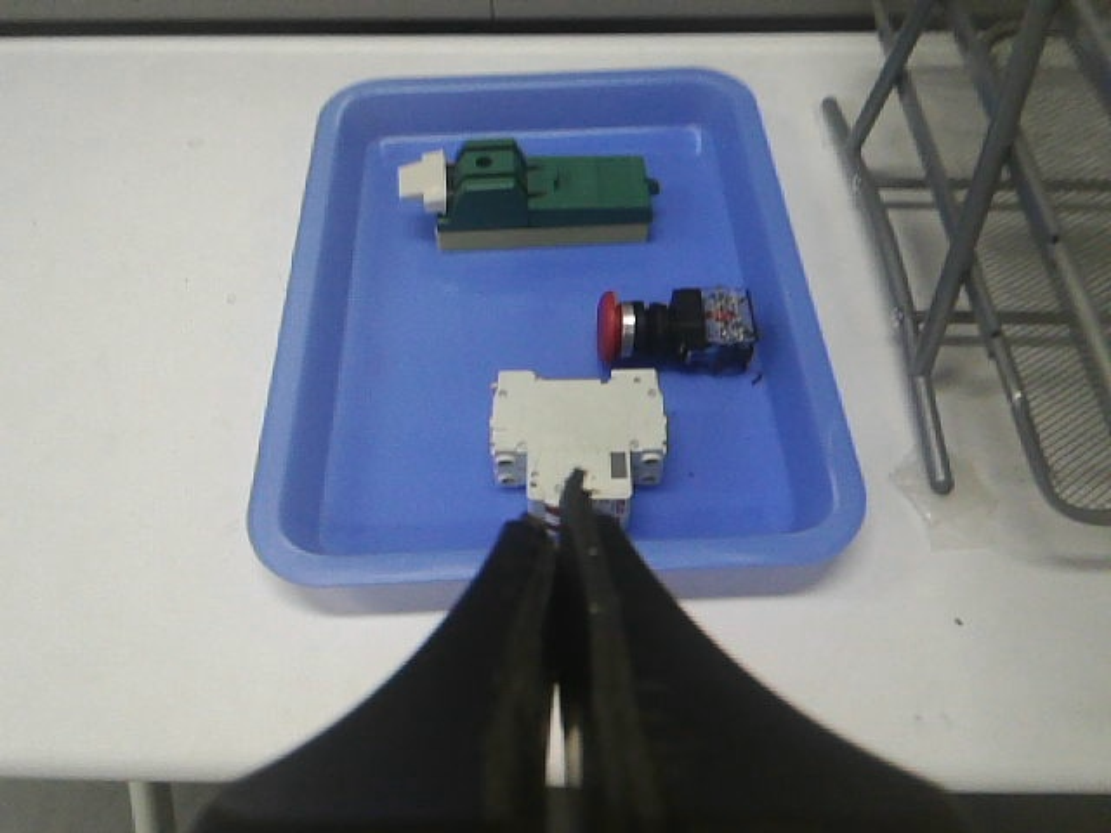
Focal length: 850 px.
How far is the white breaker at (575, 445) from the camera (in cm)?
37.0
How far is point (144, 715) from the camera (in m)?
0.34
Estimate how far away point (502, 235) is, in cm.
47.2
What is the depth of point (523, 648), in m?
0.09
